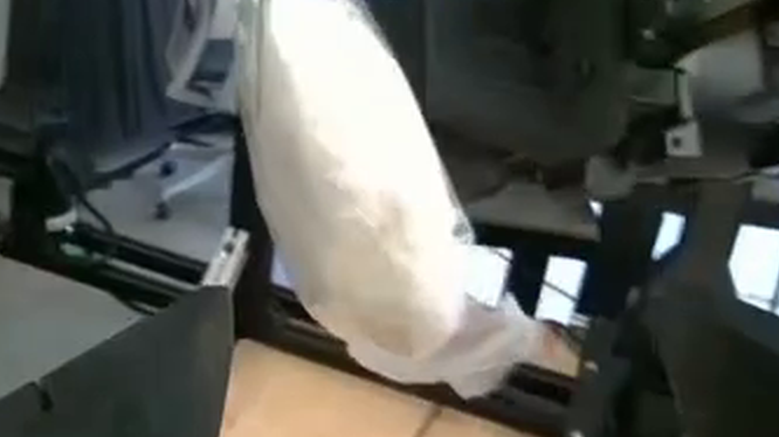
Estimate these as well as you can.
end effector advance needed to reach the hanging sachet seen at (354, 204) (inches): 0.6
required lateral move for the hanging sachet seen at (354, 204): left
